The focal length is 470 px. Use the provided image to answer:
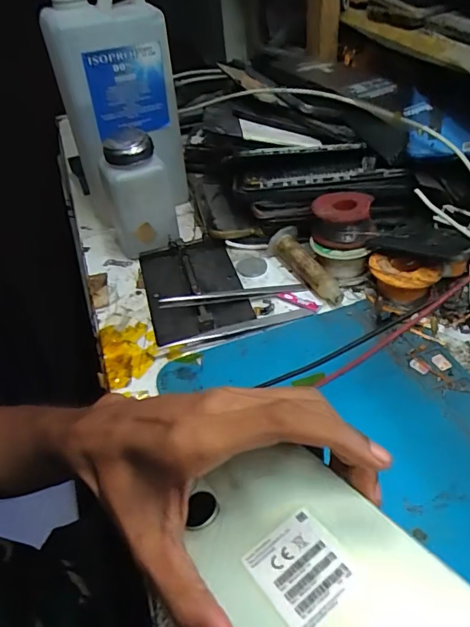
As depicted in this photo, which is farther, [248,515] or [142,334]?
[142,334]

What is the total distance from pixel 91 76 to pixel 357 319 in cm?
30.7

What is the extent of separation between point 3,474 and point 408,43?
0.48 m

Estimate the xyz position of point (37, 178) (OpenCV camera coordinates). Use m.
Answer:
(-0.339, -0.231, 0.803)

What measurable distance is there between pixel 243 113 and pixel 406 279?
244 millimetres

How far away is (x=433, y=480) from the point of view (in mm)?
262

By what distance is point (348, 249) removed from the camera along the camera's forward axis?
37.8 centimetres

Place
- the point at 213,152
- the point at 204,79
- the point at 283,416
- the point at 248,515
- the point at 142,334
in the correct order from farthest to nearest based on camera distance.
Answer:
the point at 204,79 > the point at 213,152 > the point at 142,334 > the point at 248,515 > the point at 283,416

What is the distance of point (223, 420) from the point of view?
19.1 centimetres

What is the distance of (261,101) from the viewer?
18.10 inches

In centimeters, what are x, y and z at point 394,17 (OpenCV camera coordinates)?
(14.3, -26.5, 41.9)

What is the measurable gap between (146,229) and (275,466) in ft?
0.85

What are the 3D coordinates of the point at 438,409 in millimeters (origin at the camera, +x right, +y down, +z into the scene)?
(130, 61, 298)

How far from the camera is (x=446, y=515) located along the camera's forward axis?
0.818 ft

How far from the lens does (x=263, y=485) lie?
0.747 feet

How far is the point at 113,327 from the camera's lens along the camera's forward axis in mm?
374

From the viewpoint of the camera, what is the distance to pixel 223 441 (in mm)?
186

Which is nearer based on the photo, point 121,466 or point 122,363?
point 121,466

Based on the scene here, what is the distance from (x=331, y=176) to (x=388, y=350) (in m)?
0.17

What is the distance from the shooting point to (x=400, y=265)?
355mm

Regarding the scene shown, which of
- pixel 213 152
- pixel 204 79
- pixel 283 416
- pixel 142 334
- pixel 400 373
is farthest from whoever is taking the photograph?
pixel 204 79

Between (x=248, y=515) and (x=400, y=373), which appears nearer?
(x=248, y=515)

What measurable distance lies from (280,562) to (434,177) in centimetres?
32.8
